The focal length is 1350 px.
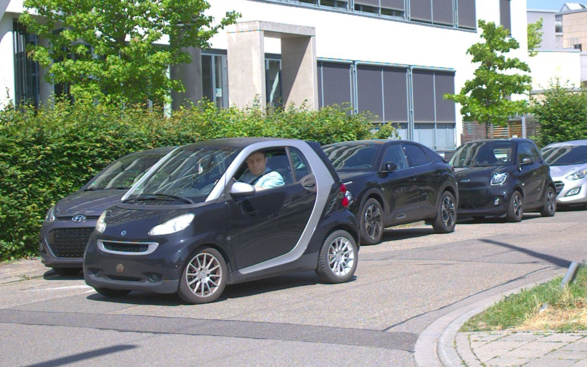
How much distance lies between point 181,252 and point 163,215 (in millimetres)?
426

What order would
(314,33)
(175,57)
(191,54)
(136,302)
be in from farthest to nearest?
(314,33) → (191,54) → (175,57) → (136,302)

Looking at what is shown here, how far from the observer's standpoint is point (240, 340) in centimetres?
978

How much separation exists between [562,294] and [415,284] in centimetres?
209

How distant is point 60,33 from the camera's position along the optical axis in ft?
91.1

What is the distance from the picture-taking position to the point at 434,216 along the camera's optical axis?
23.8 m

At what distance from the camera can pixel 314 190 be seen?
45.0ft

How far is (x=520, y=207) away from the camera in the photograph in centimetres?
2404

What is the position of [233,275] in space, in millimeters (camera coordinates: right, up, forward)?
(-572, -861, 12778)

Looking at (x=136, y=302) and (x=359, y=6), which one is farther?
(x=359, y=6)

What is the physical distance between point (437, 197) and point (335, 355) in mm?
11948

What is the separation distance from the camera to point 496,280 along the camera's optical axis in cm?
1325

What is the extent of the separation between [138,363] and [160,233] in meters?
4.09

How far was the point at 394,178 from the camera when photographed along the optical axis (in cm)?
1961

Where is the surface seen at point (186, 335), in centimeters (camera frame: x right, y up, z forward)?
(-79, -111, 995)

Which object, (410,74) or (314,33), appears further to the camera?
(410,74)

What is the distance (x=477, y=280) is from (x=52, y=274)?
4743 millimetres

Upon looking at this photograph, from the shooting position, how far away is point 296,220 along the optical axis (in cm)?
1346

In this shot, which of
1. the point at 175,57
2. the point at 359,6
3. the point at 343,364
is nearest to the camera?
the point at 343,364

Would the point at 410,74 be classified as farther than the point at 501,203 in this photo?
Yes

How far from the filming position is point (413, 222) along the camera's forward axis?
22.1m

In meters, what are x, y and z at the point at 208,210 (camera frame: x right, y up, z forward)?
(-0.80, -0.25, 12.69)

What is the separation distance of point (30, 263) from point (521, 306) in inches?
286
